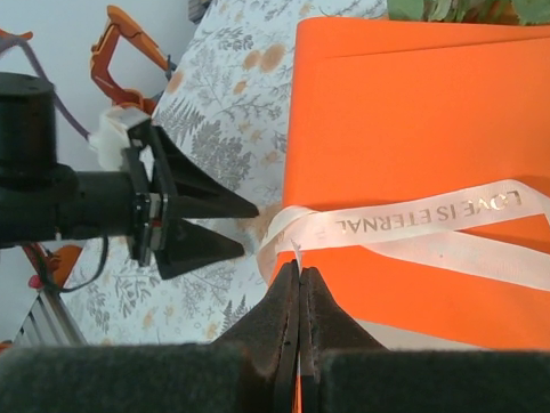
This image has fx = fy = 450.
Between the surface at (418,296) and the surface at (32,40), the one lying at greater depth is the surface at (32,40).
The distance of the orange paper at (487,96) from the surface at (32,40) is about 631 mm.
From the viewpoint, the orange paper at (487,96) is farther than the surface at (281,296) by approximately 158 mm.
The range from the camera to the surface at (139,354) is 35 mm.
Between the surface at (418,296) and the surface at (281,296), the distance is 175 mm.
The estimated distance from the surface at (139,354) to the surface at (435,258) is 256 mm.
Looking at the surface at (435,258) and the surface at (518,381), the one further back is the surface at (435,258).
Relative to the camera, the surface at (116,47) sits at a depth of 722 mm.
